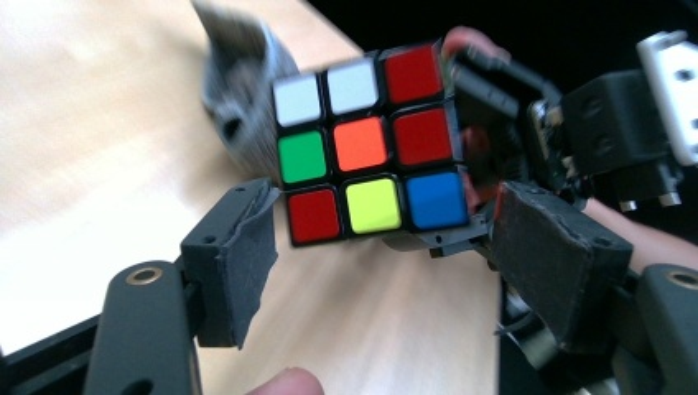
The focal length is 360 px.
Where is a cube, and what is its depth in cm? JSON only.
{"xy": [371, 155], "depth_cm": 14.4}
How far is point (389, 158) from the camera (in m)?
0.143
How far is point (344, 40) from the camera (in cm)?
51.7
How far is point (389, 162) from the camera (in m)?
0.143
